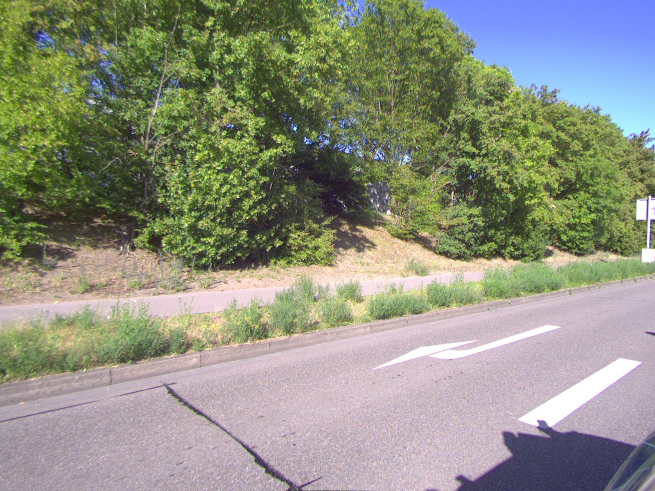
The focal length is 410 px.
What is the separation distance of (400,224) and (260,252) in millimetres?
8502

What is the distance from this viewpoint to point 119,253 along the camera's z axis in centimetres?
1013

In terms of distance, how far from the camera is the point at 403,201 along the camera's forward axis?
18362mm

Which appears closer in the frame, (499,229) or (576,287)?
(576,287)

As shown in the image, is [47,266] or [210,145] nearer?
[47,266]

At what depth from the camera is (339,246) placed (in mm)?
15190

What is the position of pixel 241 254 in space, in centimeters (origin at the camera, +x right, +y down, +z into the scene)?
(-233, 24, 1102)

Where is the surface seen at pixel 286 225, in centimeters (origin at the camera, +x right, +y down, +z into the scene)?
(-126, -58, 1246)

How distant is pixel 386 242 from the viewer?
17.2 metres

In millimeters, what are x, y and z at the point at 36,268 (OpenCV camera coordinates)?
(-6129, 464, 8585)

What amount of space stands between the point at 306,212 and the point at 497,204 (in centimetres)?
1069

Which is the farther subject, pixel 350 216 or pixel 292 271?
pixel 350 216

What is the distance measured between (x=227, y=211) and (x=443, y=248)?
1083cm

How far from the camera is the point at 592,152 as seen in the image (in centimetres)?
2787

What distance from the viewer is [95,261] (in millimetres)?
9513

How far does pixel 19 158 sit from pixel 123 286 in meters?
4.16

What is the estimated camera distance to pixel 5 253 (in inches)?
318

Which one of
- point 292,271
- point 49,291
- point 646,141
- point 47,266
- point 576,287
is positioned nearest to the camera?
point 49,291

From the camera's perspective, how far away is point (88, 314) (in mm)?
5779

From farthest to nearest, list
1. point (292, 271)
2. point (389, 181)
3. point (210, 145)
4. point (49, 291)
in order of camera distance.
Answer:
point (389, 181) > point (292, 271) > point (210, 145) > point (49, 291)

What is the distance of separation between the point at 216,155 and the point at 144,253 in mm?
3046

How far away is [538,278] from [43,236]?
1236 cm

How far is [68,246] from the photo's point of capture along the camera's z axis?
973 cm
